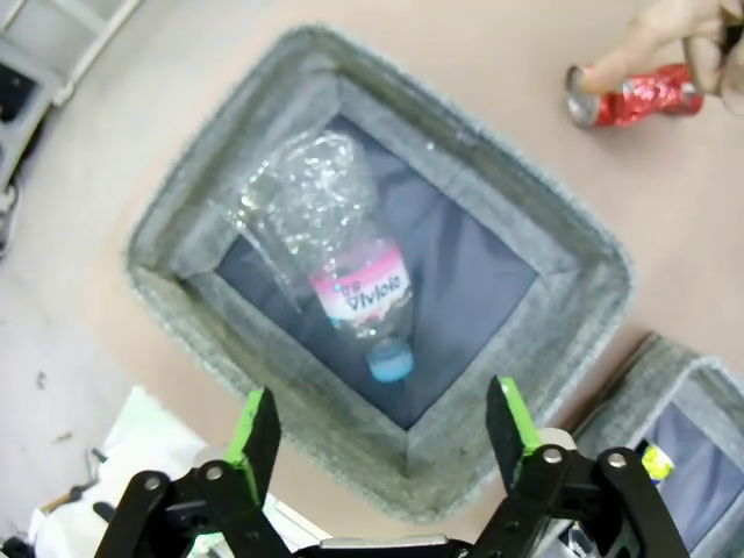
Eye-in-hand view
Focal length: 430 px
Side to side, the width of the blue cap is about 0.030 m.
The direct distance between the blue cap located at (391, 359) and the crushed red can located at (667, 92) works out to 0.309 m.
